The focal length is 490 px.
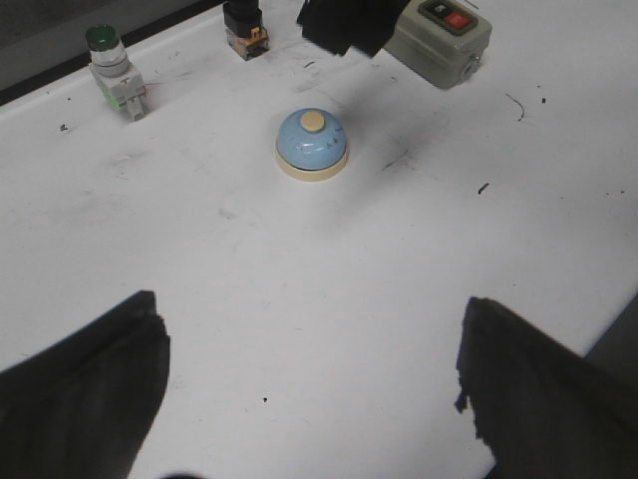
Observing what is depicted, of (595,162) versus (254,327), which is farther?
(595,162)

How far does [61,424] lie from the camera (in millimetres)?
72

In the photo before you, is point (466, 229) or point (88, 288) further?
point (466, 229)

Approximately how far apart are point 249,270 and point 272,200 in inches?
2.63

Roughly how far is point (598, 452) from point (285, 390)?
0.276 m

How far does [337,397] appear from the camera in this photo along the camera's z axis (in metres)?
0.324

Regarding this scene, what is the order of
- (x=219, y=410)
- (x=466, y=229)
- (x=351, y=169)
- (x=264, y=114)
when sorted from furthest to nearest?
1. (x=264, y=114)
2. (x=351, y=169)
3. (x=466, y=229)
4. (x=219, y=410)

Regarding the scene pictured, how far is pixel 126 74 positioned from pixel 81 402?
0.383 meters

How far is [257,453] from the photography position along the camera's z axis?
0.305 m

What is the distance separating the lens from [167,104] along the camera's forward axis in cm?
45.8

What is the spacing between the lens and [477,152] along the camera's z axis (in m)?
0.443

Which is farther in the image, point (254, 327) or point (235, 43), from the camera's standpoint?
point (235, 43)

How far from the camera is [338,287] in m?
0.366

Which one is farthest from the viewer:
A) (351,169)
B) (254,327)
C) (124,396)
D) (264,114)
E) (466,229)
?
(264,114)

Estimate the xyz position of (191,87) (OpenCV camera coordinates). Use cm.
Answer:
(-12.3, -12.5, 47.1)

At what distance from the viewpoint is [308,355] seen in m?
0.338

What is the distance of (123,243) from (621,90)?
0.490 meters

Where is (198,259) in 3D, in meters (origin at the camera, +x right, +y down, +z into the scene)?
(-0.093, 0.033, 0.375)

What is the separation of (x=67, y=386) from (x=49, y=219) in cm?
36.2

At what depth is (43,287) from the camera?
358 mm

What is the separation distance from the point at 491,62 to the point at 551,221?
0.191 meters

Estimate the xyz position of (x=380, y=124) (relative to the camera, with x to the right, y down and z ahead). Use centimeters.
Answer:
(5.6, -8.7, 45.6)

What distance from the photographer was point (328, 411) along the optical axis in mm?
320
